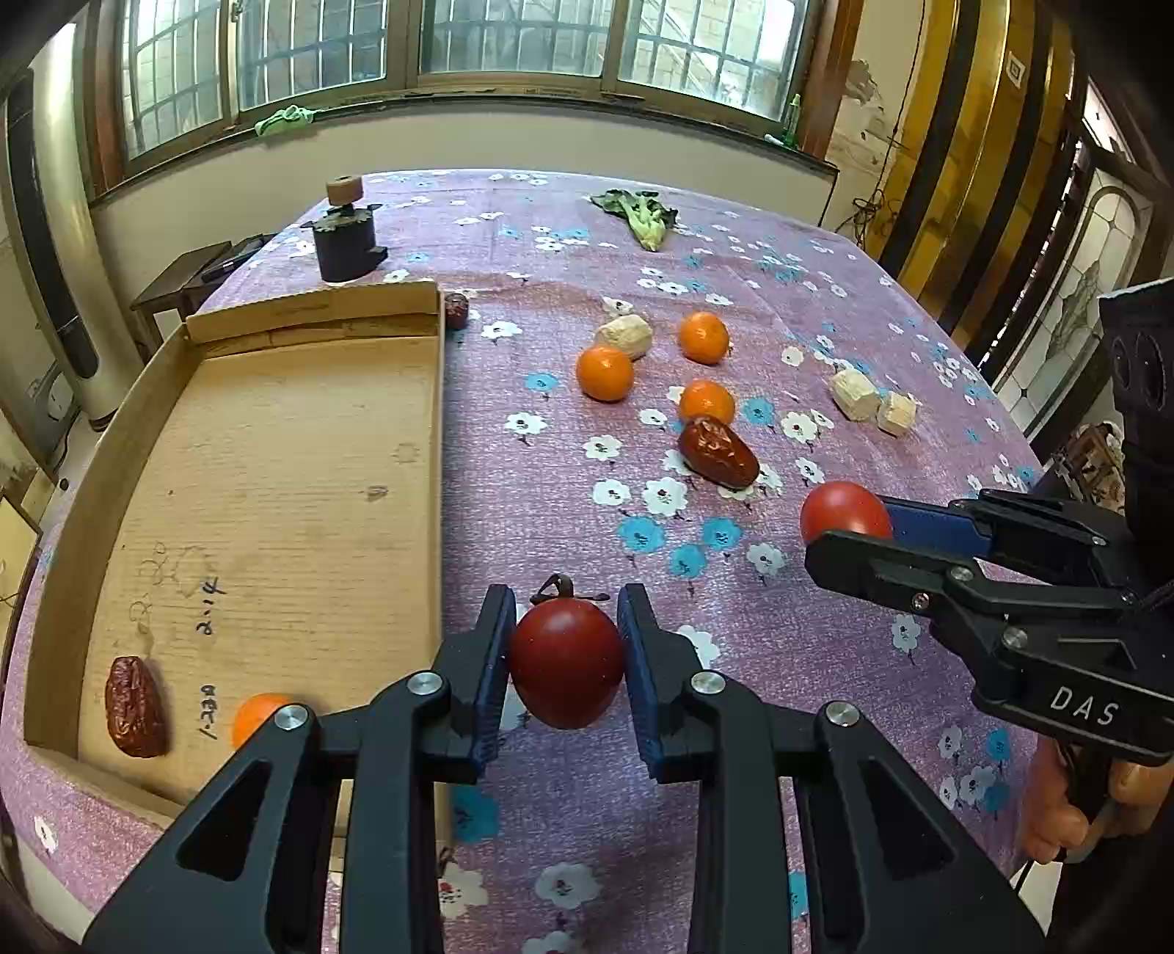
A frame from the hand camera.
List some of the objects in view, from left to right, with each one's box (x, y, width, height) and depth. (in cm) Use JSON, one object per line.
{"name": "shallow cardboard box", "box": [24, 282, 419, 544], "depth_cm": 18.5}
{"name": "small orange fruit", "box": [231, 693, 65, 56], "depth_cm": 11.2}
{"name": "dried red date", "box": [443, 293, 27, 38], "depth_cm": 29.1}
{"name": "small orange fruit", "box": [575, 346, 59, 56], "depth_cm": 24.7}
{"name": "green leafy vegetable", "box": [591, 189, 87, 62], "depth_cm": 43.9}
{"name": "beige cube", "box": [594, 314, 59, 46], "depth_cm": 27.6}
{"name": "dried red date", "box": [678, 415, 81, 74], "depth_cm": 22.1}
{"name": "small orange fruit", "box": [679, 312, 50, 53], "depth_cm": 28.4}
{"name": "small orange fruit", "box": [679, 379, 57, 46], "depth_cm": 24.2}
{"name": "beige cube", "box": [830, 368, 50, 54], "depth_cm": 27.4}
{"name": "beige cube", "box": [876, 390, 40, 47], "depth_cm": 27.4}

